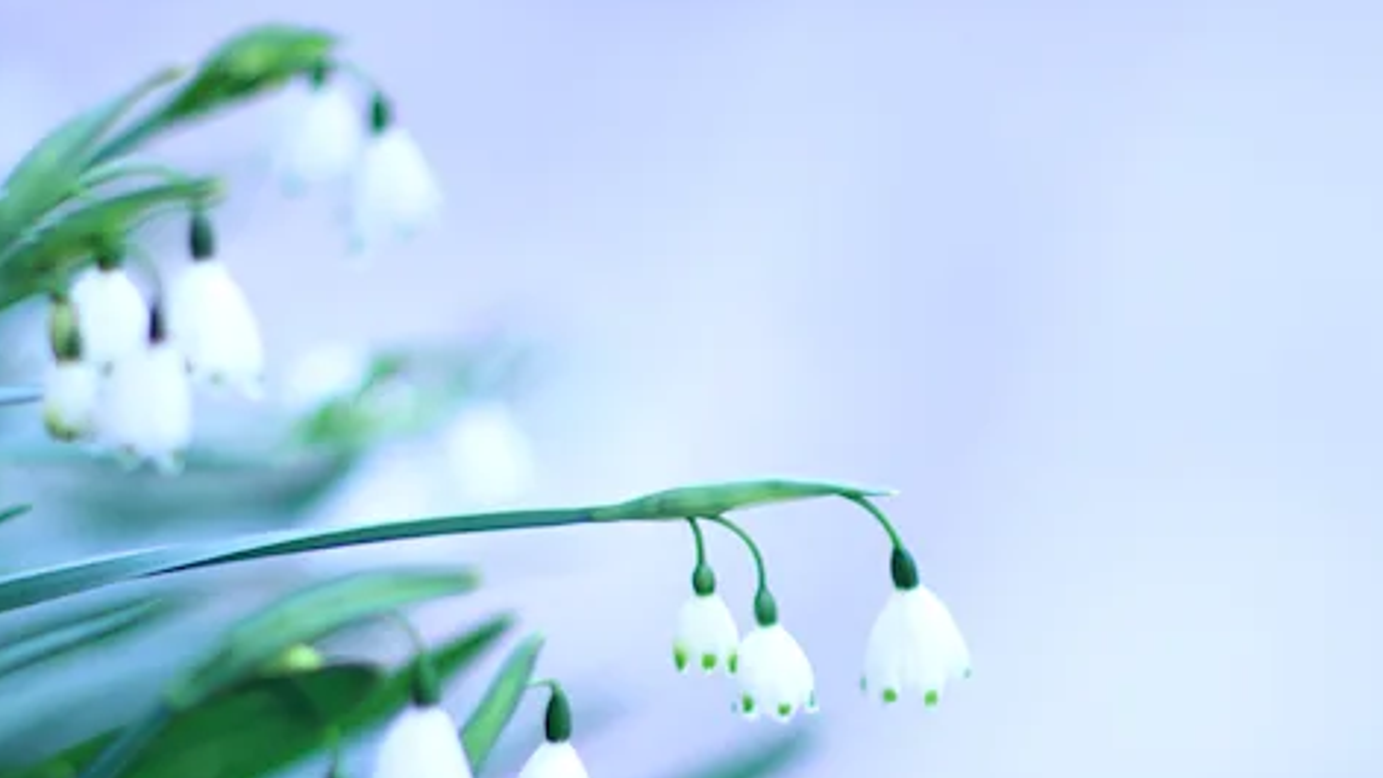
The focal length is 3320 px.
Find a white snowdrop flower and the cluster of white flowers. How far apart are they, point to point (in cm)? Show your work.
White snowdrop flower: pixel (212, 318), depth ≈ 39.8 cm
Cluster of white flowers: pixel (791, 670), depth ≈ 40.9 cm
Difference in the image plane ≈ 8.1 cm
Depth difference = 40.9 − 39.8 = 1.1 cm
Straight-line distance = √(difference in the image plane² + depth difference²) = √(8.1² + 1.1²) = 8.2 cm
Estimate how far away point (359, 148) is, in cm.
45.6
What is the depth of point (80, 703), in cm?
43.8
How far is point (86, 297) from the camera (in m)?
0.378
